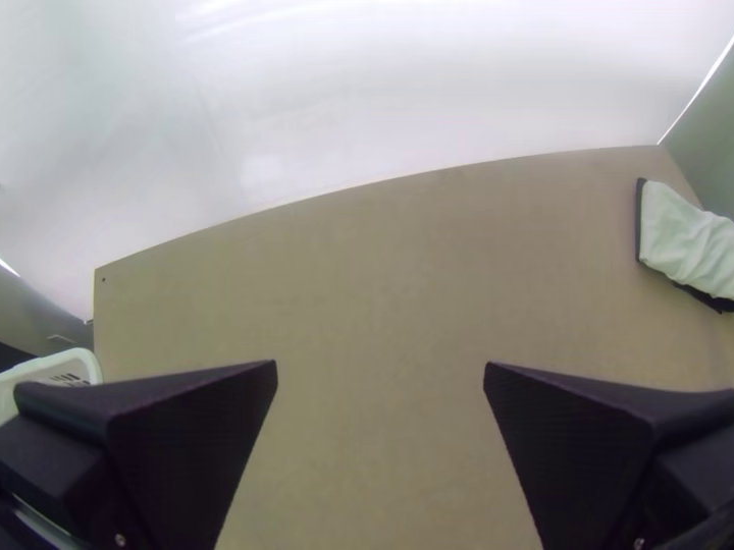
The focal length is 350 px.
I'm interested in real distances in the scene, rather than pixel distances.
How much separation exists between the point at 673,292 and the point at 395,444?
53.5 centimetres

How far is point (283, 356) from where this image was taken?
0.406 meters

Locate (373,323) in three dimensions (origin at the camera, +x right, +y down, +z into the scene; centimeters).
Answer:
(0.8, 5.9, 42.4)

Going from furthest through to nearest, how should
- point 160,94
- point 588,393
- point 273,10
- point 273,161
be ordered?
point 273,161 > point 160,94 > point 273,10 > point 588,393

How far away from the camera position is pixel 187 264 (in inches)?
17.96

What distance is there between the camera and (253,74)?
15.83 inches

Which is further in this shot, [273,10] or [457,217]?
[457,217]

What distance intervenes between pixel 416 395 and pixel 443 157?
18.84 inches

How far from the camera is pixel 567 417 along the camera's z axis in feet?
0.207

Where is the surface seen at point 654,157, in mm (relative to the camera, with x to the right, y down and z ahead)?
(659, -277, 574)

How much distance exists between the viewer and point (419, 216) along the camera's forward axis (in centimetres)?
48.7

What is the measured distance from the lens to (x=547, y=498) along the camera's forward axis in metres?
0.065

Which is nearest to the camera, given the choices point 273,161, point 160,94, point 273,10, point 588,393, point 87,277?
point 588,393

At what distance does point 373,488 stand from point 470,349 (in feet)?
0.664

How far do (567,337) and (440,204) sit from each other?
0.857 feet

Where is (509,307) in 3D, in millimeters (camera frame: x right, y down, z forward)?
(186, 42, 433)

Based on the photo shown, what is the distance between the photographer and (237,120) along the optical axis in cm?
46.1

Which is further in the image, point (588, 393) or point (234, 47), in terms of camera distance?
point (234, 47)

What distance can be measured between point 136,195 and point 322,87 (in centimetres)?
36.5

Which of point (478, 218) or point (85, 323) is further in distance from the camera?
point (85, 323)

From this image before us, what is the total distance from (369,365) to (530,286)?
0.793 ft

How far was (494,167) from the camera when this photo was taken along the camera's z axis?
0.528m

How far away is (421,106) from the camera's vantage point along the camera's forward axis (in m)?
0.533
